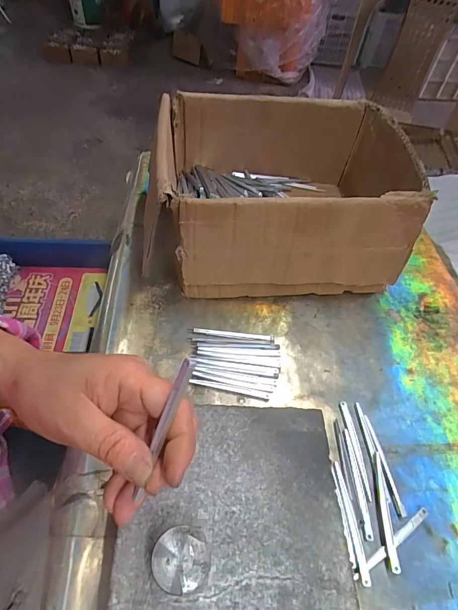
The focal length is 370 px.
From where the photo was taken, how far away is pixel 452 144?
102.3 cm

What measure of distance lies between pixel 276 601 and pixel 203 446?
104 mm

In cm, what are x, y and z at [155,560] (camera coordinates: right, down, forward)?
(-4.4, 15.2, 22.0)

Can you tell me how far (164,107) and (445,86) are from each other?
2337 mm

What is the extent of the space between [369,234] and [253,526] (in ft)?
0.923

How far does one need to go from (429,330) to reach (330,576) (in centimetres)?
30.3

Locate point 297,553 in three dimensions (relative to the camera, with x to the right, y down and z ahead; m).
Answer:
(0.045, 0.164, 0.243)

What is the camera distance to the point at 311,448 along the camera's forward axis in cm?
28.6

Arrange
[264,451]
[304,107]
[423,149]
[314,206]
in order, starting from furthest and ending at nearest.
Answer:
[423,149] → [304,107] → [314,206] → [264,451]

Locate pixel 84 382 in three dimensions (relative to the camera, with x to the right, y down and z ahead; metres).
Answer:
(-0.085, 0.045, 0.218)

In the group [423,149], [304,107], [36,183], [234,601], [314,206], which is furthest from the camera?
[36,183]

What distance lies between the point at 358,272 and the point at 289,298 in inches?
3.36

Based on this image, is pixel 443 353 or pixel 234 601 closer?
pixel 234 601

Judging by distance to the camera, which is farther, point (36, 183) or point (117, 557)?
point (36, 183)

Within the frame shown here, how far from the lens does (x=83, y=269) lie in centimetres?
79.5

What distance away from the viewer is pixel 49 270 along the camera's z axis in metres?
0.784

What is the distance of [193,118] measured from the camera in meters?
0.486

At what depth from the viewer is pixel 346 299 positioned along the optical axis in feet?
1.506

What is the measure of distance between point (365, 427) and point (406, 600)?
130mm

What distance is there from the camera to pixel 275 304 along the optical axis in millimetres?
449

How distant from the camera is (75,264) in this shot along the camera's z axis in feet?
2.585

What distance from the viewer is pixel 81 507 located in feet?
0.965

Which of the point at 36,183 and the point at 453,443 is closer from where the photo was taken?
the point at 453,443
